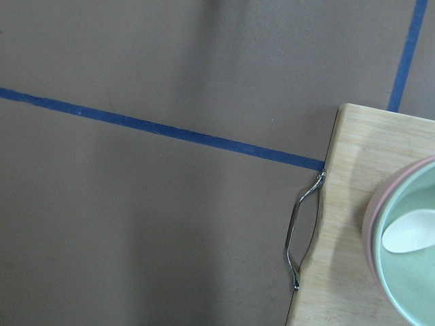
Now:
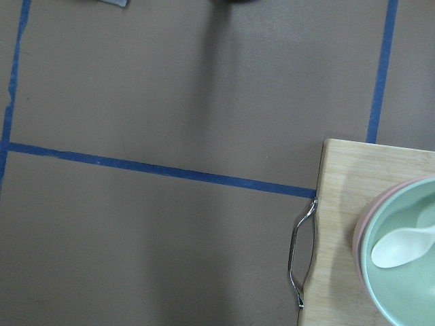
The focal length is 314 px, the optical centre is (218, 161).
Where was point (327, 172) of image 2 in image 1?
[339, 141]
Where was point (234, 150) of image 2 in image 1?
[236, 110]
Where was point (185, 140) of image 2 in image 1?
[180, 94]
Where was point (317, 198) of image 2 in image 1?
[325, 170]
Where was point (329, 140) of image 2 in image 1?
[346, 105]
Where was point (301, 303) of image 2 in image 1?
[297, 285]
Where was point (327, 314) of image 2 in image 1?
[325, 298]
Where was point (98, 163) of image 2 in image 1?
[78, 114]
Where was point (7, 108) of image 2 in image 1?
out of view
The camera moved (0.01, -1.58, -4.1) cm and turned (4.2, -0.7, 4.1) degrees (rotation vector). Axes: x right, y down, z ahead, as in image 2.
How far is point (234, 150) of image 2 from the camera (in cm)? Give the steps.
In image 1: (236, 110)
Lens distortion: small
Corrected for the turn = (236, 110) rotated by (-4.2, 0.7, -4.1) degrees = (237, 132)
Disparity in y = 132 - 150 = -18 px
Pixels from centre = 132 - 161 = -29 px
Depth = (focal length * move down - pixels from centre * move ahead) / disparity = (314 * (-1.58) - (-29) * (-4.1)) / (-18) = (-496.12 - 118.9) / (-18) = -615.02 / (-18) = 34.2 cm
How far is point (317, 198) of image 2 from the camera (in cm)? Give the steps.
In image 1: (325, 170)
Lens distortion: small
Corrected for the turn = (325, 170) rotated by (-4.2, 0.7, -4.1) degrees = (331, 185)
Disparity in x = 331 - 317 = 14 px
Pixels from centre = 331 - 218 = 113 px
Depth = (focal length * move right - pixels from centre * move ahead) / disparity = (314 * 0.01 - 113 * (-4.1)) / 14 = (3.14 - (-463.3)) / 14 = 466.44 / 14 = 33.3 cm
